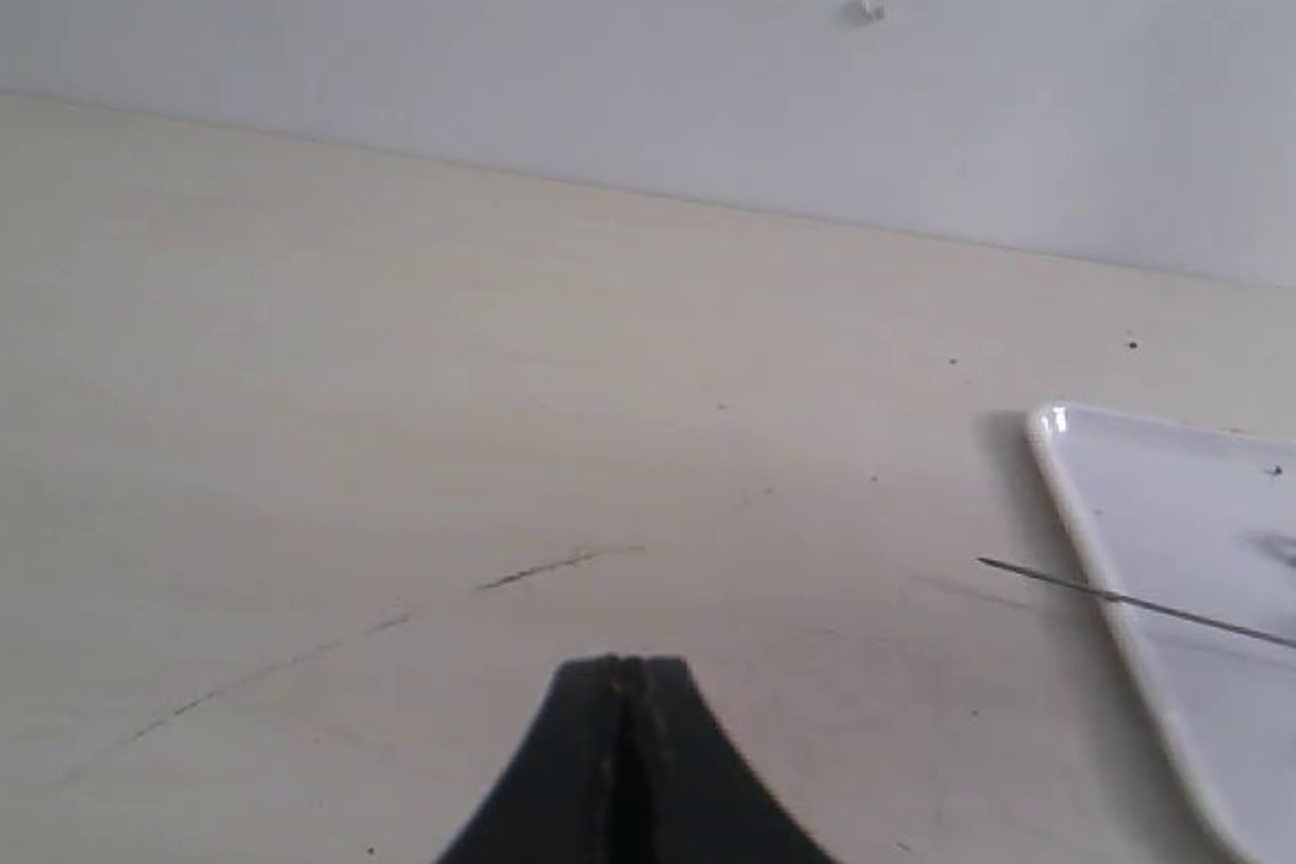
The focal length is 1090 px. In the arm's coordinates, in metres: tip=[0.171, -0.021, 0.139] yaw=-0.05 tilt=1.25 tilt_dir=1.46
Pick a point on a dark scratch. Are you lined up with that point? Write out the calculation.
Dark scratch: at (581, 554)
Going straight down, the gripper lands: below the image
Error right in the image: about 0.025 m
Error up in the image: about 0.207 m
Image right, in the arm's axes = (cos(yaw), sin(yaw)) = (cos(-0.05), sin(-0.05)) = (0.999, -0.050)
Image up, in the arm's axes = (-sin(yaw), cos(yaw)) = (0.050, 0.999)
Move = error right * image right + error up * image up = 0.025 * (0.999, -0.050) + 0.207 * (0.050, 0.999) = (0.035, 0.206) m
Target = tip + move = (0.171, -0.021) + (0.035, 0.206) = (0.206, 0.185) m
Length of the move = sqrt(0.035^2 + 0.206^2) = 0.209 m
Lined up (within 0.02 m)? 0.209 >= 0.02, so no
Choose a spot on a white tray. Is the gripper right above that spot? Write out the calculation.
White tray: at (1181, 519)
Going straight down, the gripper lands: below the image
Error right in the image: about 0.285 m
Error up in the image: about 0.276 m
Image right, in the arm's axes = (cos(yaw), sin(yaw)) = (cos(-0.05), sin(-0.05)) = (0.999, -0.050)
Image up, in the arm's axes = (-sin(yaw), cos(yaw)) = (0.050, 0.999)
Move = error right * image right + error up * image up = 0.285 * (0.999, -0.050) + 0.276 * (0.050, 0.999) = (0.299, 0.261) m
Target = tip + move = (0.171, -0.021) + (0.299, 0.261) = (0.470, 0.240) m
Length of the move = sqrt(0.299^2 + 0.261^2) = 0.397 m
Lined up (within 0.02 m)? 0.397 >= 0.02, so no
